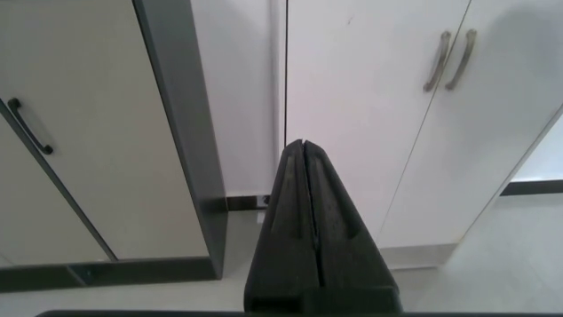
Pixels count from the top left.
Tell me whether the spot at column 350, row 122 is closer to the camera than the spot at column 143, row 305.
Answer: Yes
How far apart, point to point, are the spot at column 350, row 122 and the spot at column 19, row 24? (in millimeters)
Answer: About 451 mm
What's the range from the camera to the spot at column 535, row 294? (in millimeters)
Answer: About 786 mm
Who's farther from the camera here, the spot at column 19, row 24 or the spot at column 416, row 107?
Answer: The spot at column 416, row 107
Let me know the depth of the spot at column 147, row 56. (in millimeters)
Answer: About 380 mm
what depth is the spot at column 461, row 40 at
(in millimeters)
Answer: About 389 mm
